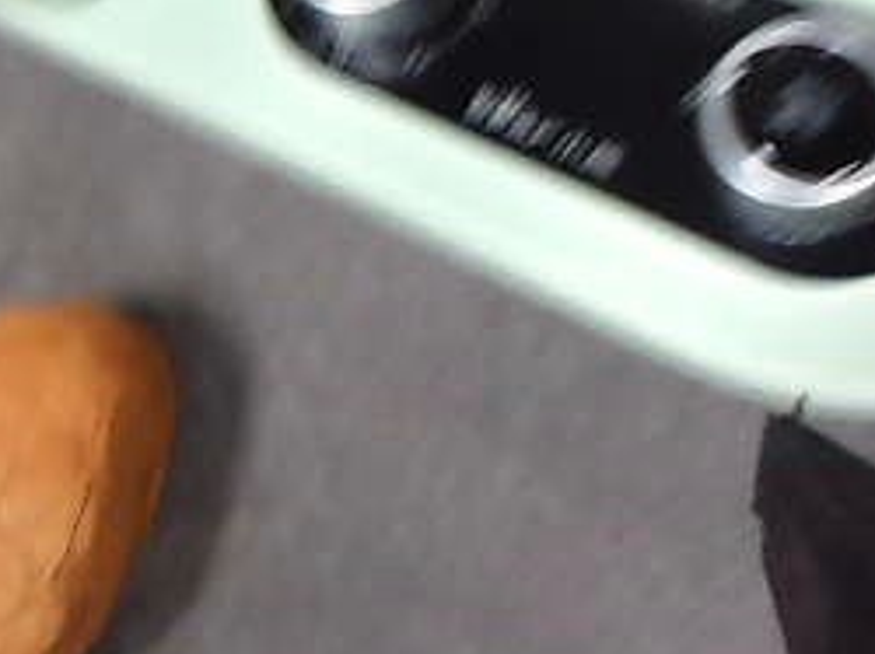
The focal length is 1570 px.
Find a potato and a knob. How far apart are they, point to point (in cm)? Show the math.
Potato: pixel (19, 470), depth ≈ 31.1 cm
Knob: pixel (813, 106), depth ≈ 26.1 cm
Difference in the image plane ≈ 15.6 cm
Depth difference = 31.1 − 26.1 = 5.0 cm
Straight-line distance = √(difference in the image plane² + depth difference²) = √(15.6² + 5.0²) = 16.4 cm
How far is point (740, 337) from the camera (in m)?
0.270
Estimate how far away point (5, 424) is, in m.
0.314
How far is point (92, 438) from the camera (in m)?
0.313
